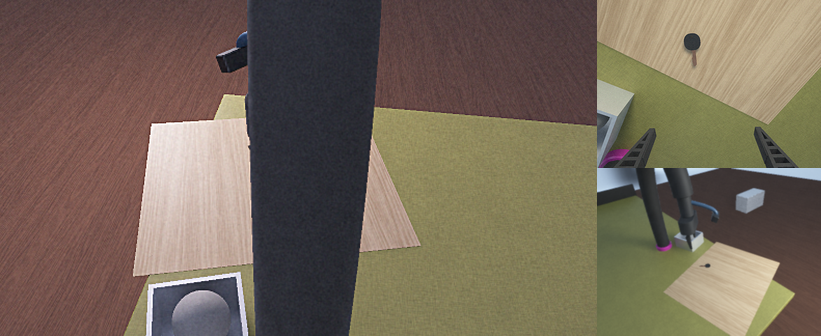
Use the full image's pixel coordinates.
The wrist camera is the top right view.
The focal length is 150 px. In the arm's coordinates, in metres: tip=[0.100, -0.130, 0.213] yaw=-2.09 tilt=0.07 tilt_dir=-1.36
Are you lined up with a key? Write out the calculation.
Key: pixel (692, 45)
Where the gripper would land: (700, 70)
Gap right in the image ~ -0.012 m
Gap up in the image ~ 0.045 m
Image right, in the arm's axes = (cos(yaw), sin(yaw)) = (cos(-2.09), sin(-2.09)) = (-0.496, -0.868)
Image up, in the arm's axes = (-sin(yaw), cos(yaw)) = (0.868, -0.496)
Move = gap right * image right + gap up * image up = -0.012 * (-0.496, -0.868) + 0.045 * (0.868, -0.496) = (0.045, -0.012) m
Goal = tip + move = (0.100, -0.130) + (0.045, -0.012) = (0.145, -0.142) m
Length of the move = sqrt(0.045**2 + (-0.012)**2) = 0.047 m
Lined up (within 0.02 m)? 0.047 >= 0.02, so no
